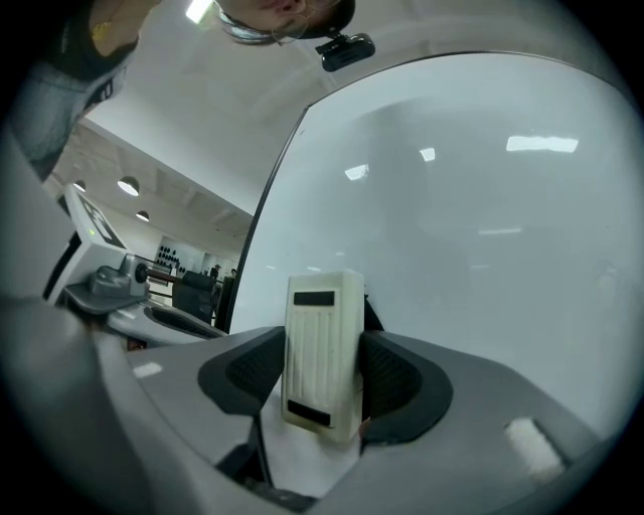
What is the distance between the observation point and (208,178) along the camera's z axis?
1.712m

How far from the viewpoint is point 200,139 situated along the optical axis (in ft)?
4.956

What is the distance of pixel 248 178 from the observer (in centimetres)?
227.2

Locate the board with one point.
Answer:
[484,232]

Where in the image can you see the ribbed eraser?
[325, 331]
